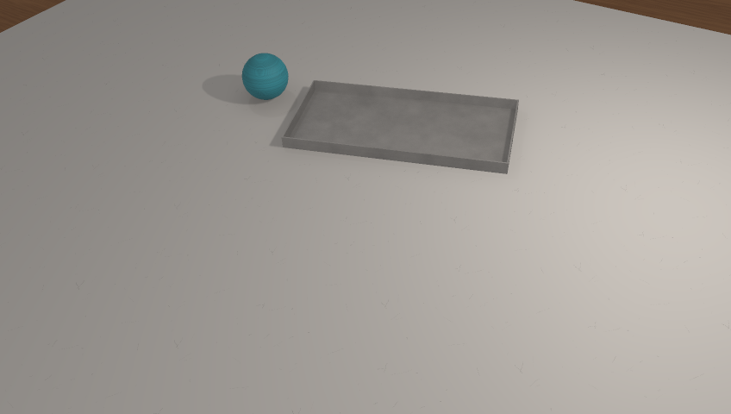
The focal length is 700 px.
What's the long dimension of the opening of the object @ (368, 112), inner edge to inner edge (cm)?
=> 31.2
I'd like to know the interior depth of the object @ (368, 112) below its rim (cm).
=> 1.6
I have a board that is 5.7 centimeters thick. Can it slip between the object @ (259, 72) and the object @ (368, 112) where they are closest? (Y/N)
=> N
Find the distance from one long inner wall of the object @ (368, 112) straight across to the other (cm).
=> 14.8
